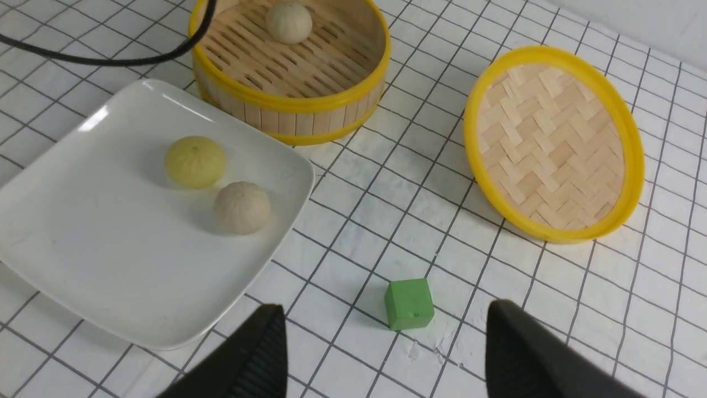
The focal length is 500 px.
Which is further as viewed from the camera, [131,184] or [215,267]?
[131,184]

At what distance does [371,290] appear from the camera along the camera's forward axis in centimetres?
48.1

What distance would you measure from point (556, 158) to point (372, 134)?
0.21 meters

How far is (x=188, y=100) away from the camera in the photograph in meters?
0.56

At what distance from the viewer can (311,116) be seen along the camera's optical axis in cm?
53.2

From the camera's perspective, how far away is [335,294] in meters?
0.47

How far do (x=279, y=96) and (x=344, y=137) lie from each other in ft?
0.28

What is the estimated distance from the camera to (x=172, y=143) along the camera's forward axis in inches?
19.79

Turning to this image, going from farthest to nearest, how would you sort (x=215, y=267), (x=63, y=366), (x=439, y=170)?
1. (x=439, y=170)
2. (x=215, y=267)
3. (x=63, y=366)

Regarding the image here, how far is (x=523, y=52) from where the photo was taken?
572 millimetres

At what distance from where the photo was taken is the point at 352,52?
2.046 feet

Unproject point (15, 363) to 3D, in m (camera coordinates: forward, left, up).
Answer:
(0.406, 0.270, -0.131)

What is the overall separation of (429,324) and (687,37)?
1.945ft

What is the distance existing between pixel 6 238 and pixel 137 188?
11.7cm

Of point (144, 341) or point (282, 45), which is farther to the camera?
point (282, 45)

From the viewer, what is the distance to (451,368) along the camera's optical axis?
1.468 ft

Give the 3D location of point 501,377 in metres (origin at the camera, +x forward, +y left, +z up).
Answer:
(0.105, -0.031, -0.037)

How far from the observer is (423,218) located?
534 mm

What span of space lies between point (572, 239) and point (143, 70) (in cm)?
51.5

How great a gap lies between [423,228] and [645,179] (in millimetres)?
293

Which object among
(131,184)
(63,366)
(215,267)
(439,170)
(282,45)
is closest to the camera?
(63,366)

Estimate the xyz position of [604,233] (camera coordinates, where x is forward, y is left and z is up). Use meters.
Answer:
(0.532, -0.266, -0.036)
